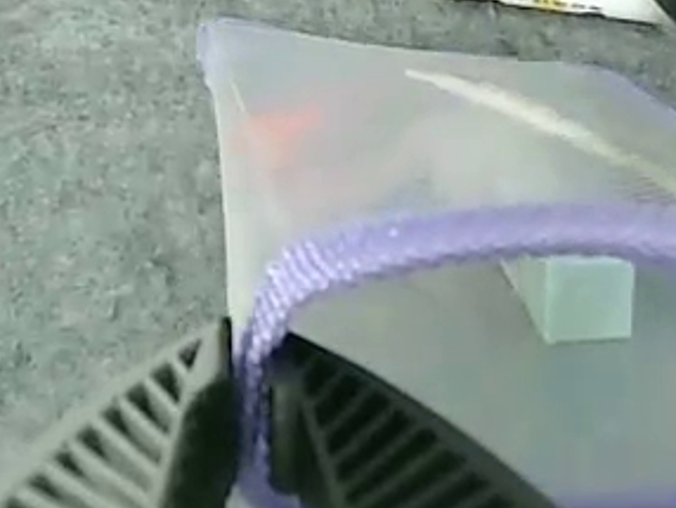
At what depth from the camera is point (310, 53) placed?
322 mm

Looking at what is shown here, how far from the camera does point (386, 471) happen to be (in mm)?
107

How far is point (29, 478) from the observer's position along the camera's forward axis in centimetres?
10.2

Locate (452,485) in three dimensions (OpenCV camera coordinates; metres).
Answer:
(0.011, 0.022, 0.104)

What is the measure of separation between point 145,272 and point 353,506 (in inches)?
8.15

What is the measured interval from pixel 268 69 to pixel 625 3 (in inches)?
4.48

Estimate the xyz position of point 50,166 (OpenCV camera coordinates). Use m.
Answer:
(-0.083, -0.025, 0.307)

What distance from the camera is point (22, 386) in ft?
0.951

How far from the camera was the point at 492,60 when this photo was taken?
0.329 metres

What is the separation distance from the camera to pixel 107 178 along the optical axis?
0.307m

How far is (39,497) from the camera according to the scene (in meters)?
0.099

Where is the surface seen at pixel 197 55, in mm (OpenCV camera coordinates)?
(-43, -60, 320)

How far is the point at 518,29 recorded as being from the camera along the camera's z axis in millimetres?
333

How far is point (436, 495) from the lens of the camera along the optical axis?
0.103 metres
